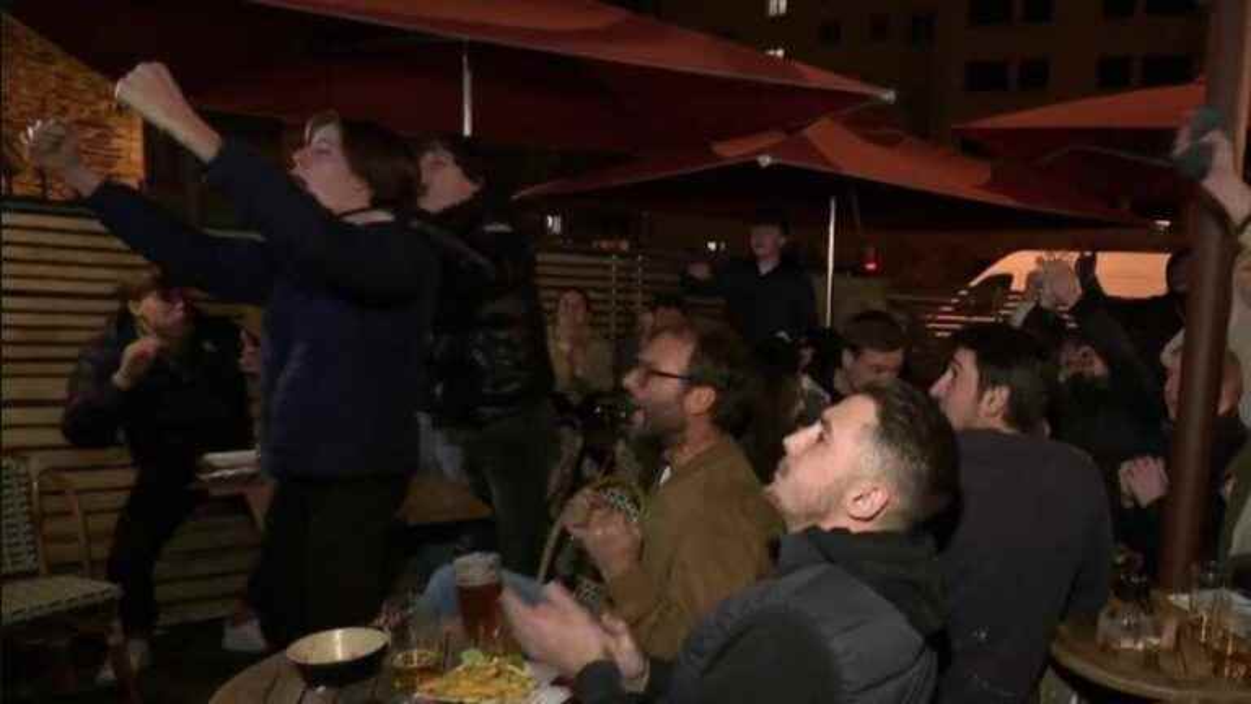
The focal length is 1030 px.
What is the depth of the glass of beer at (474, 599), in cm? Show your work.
Edge pixels: (474, 551), (486, 646)
Actual span ~ 21.8 cm
Span in the image = sqrt((486 - 474)**2 + (646 - 551)**2) = 96 px
Distance from the camera = focal length * actual span / span in the image = 1030 * 21.8 / 96 = 233.9 cm
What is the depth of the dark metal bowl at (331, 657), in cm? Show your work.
Edge pixels: (285, 657), (389, 639)
Actual span ~ 22.0 cm
Span in the image = sqrt((389 - 285)**2 + (657 - 639)**2) = 106 px
Distance from the camera = focal length * actual span / span in the image = 1030 * 22.0 / 106 = 213.8 cm
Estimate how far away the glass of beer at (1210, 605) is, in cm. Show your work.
Edge pixels: (1204, 565), (1216, 639)
Actual span ~ 22.4 cm
Span in the image = sqrt((1216 - 1204)**2 + (639 - 565)**2) = 75 px
Distance from the camera = focal length * actual span / span in the image = 1030 * 22.4 / 75 = 307.6 cm
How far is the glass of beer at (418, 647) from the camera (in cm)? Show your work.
Edge pixels: (408, 599), (404, 695)
Actual span ~ 21.6 cm
Span in the image = sqrt((408 - 404)**2 + (695 - 599)**2) = 96 px
Distance from the camera = focal length * actual span / span in the image = 1030 * 21.6 / 96 = 231.8 cm
